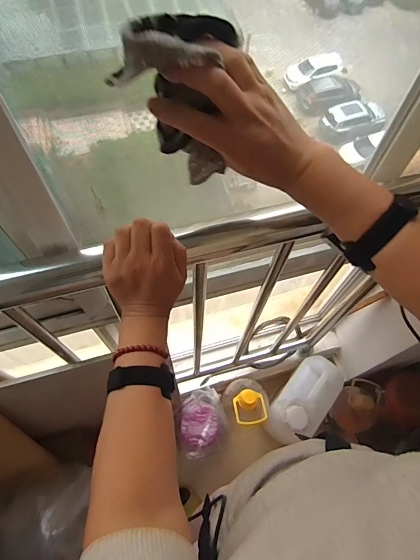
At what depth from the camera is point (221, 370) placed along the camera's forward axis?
3.749 feet

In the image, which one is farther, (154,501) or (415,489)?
(154,501)

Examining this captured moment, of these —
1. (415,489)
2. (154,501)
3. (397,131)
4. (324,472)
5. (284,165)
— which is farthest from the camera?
(397,131)

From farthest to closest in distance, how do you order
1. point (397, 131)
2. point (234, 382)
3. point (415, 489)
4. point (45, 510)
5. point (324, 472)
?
point (234, 382), point (45, 510), point (397, 131), point (324, 472), point (415, 489)

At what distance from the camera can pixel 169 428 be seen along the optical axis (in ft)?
1.19

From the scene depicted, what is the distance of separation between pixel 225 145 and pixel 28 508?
937mm

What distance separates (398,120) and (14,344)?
0.73 m

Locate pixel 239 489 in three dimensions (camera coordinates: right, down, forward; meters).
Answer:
(0.037, 0.267, 0.466)

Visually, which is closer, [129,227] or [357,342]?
[129,227]

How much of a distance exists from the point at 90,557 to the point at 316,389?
936 millimetres

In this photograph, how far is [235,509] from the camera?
43.9 cm

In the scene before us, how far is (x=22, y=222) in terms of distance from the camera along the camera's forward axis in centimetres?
39.4

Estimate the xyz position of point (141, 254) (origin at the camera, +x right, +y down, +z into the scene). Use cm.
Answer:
(-7.3, -2.7, 39.4)

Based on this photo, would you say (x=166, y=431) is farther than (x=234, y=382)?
No

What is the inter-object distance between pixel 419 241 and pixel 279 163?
0.14 m

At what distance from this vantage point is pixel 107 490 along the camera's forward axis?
30.8 centimetres

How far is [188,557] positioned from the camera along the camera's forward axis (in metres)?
0.27

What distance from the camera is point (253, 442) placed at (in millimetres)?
1290

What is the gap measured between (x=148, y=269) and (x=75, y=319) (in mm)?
325

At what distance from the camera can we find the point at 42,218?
0.39 m

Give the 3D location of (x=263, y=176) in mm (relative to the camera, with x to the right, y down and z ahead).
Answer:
(51, -98, 348)

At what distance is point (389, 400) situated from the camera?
3.798ft

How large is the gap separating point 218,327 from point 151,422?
2.917 feet
